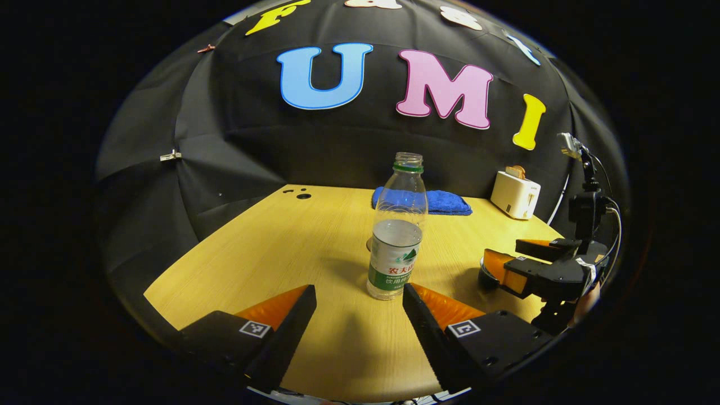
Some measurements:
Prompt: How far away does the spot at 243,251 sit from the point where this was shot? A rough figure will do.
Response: Somewhere near 315 mm.

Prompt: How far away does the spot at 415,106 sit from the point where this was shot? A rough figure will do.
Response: Somewhere near 472 mm.

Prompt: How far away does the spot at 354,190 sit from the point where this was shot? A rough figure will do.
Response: Somewhere near 669 mm.

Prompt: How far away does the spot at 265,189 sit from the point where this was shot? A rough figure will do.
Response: Somewhere near 671 mm.

